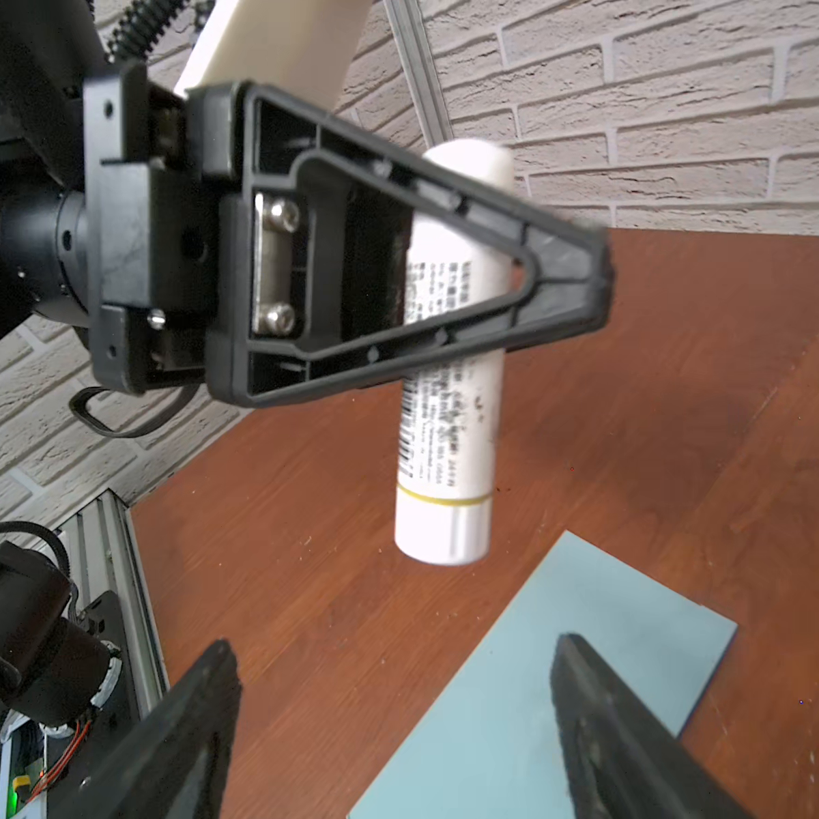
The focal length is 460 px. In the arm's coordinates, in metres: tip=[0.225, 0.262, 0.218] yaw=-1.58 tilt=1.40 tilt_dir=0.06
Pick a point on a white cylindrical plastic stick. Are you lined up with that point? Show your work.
White cylindrical plastic stick: pixel (459, 271)
Where the gripper would land if lowered vertically: below the picture
Offset right in the picture: about 0.038 m
Offset up in the picture: about 0.048 m
Picture right, in the arm's axes = (cos(yaw), sin(yaw)) = (cos(-1.58), sin(-1.58)) = (-0.009, -1.000)
Picture up, in the arm's axes = (-sin(yaw), cos(yaw)) = (1.000, -0.009)
Move = offset right * picture right + offset up * picture up = 0.038 * (-0.009, -1.000) + 0.048 * (1.000, -0.009) = (0.048, -0.038) m
Goal = tip + move = (0.225, 0.262) + (0.048, -0.038) = (0.273, 0.224) m
Distance to move = sqrt(0.048^2 + (-0.038)^2) = 0.061 m
Lined up (within 0.02 m)? 0.061 >= 0.02, so no
